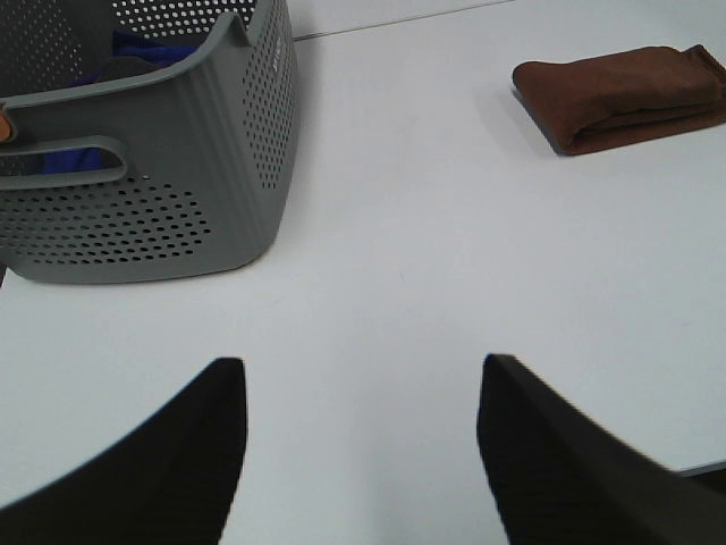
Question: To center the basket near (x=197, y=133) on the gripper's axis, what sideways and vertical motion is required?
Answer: Shift it 10.0 cm to the left and 1.3 cm up.

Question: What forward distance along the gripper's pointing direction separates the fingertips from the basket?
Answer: About 26.1 cm, forward only.

